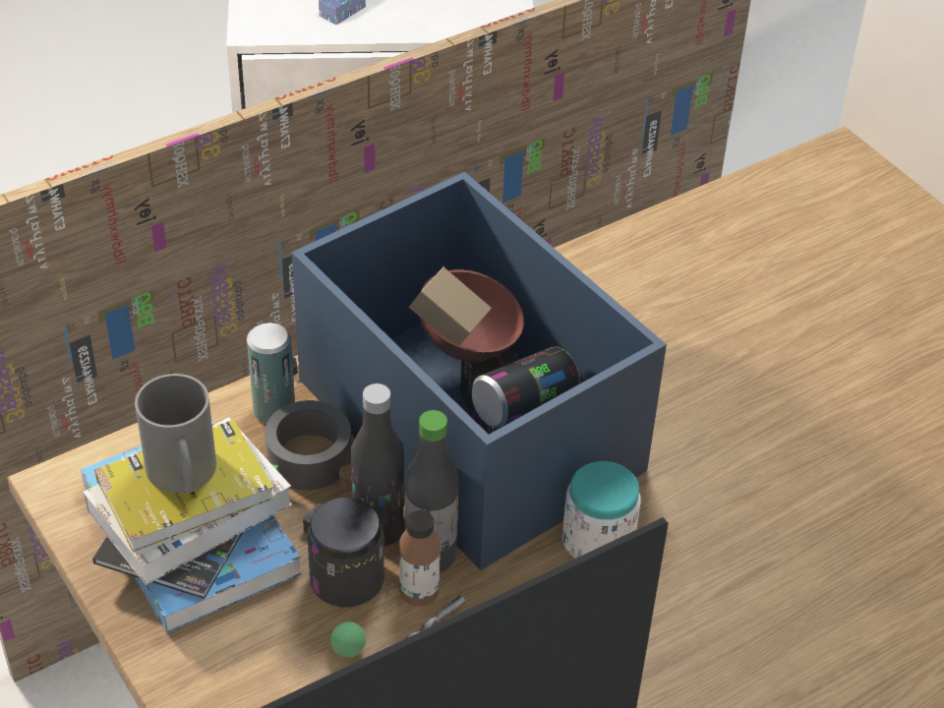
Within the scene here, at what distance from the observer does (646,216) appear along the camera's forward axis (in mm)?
2469

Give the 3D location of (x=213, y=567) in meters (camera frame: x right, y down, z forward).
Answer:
(-0.292, 0.242, 1.956)

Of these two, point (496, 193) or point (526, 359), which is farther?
point (496, 193)

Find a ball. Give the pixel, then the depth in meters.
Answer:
(348,639), 1.900 meters

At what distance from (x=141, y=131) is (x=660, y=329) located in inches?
72.09

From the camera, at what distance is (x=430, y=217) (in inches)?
85.72

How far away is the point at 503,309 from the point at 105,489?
0.544 meters

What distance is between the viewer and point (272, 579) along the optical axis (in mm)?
1985

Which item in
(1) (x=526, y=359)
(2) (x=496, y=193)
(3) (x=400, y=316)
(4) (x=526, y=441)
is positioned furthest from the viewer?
(2) (x=496, y=193)

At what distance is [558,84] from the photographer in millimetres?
2613

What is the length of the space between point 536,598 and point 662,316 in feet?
3.029

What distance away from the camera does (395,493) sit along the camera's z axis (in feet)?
6.496

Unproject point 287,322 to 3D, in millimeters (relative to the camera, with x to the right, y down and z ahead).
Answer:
(-278, -48, 2608)

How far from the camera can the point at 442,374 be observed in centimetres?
223.4

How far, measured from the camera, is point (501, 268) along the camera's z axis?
219.0cm

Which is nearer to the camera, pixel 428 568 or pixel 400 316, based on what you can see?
pixel 428 568

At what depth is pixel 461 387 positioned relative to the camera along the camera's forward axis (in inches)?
86.44

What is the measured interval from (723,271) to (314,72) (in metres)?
0.861
